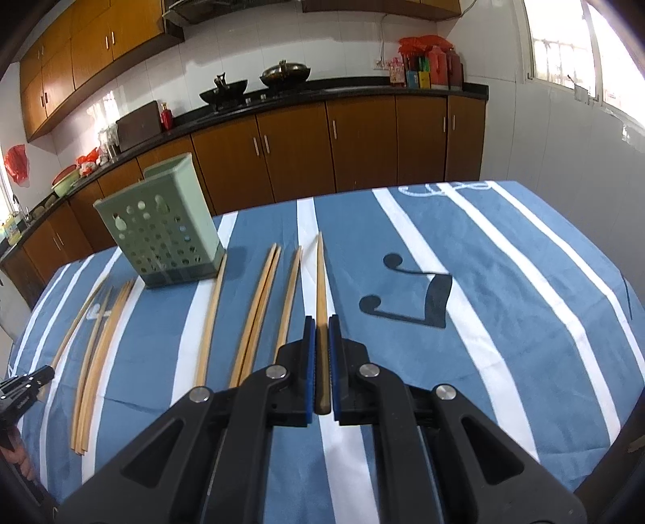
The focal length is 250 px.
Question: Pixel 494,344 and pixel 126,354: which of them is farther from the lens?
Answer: pixel 126,354

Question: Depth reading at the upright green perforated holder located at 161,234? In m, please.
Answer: 0.237 metres

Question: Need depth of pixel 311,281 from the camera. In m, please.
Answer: 0.263 metres

